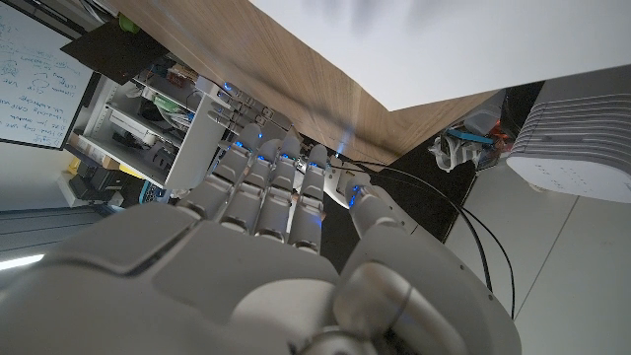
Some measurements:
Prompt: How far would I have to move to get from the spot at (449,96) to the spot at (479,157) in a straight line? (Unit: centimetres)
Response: 161.2 cm

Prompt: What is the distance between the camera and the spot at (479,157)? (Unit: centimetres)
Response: 146.5 cm

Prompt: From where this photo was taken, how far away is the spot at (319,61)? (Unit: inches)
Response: 10.2 in

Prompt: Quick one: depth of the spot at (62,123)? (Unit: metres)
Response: 1.614 m

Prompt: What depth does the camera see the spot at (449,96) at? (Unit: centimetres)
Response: 20.3 cm

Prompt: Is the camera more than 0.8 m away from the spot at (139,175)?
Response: Yes

